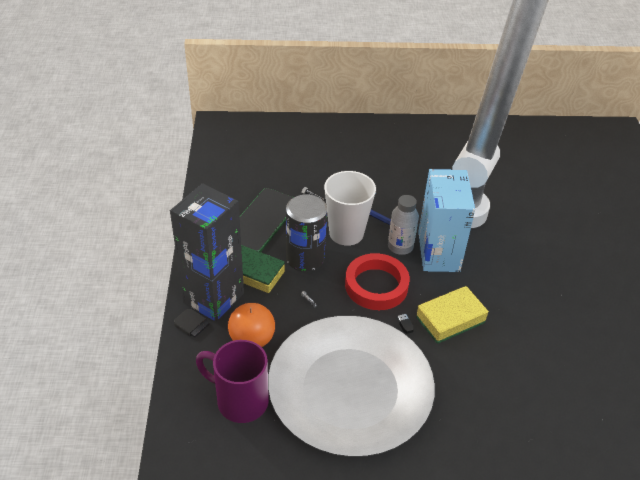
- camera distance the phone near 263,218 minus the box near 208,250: 27 centimetres
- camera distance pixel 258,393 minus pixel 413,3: -272 centimetres
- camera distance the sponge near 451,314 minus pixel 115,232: -136 centimetres
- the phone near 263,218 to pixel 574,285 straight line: 55 centimetres
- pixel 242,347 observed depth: 105 centimetres
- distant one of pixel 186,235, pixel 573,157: pixel 573,157
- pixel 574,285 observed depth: 127 centimetres
